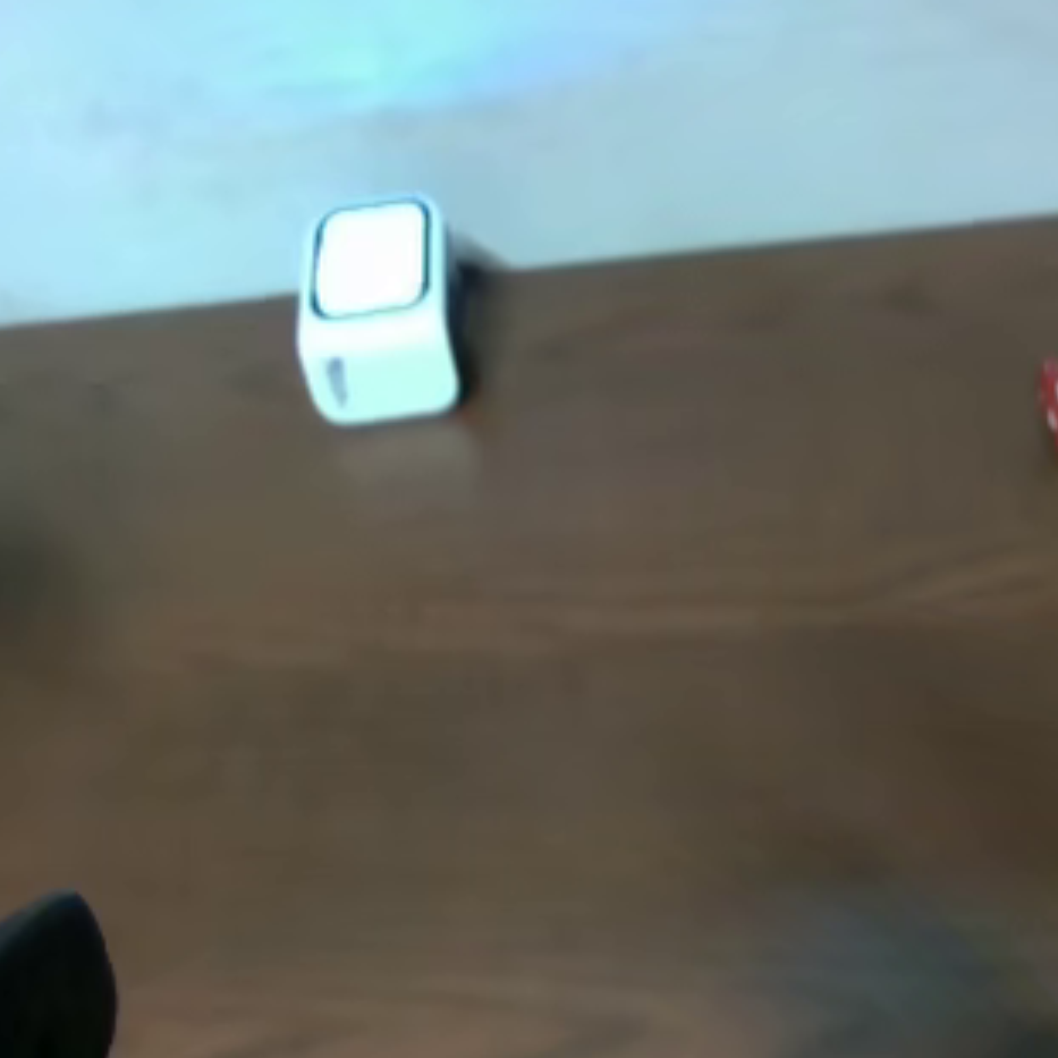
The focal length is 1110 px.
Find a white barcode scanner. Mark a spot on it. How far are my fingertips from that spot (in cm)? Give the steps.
Where the fingertips would meet: at (634, 969), depth ≈ 9.5 cm
White barcode scanner: at (379, 348), depth ≈ 62.3 cm
Ahead = object depth - fingertip depth = 62.3 - 9.5 = 52.8 cm
Right of the fingertips ≈ -14.5 cm
Down from the fingertips ≈ -15.6 cm
Total distance = √(ahead² + right² + down²) = √(52.8² + (-14.5)² + (-15.6)²) = 56.9 cm
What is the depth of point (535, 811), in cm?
45.9
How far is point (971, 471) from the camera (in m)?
0.562
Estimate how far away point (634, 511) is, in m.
0.578
